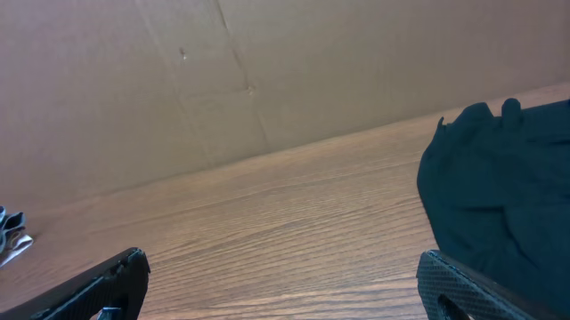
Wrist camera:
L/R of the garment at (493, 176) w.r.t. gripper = right
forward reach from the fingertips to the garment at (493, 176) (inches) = 10.1
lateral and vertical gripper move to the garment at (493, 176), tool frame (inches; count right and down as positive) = (10.7, 4.1)
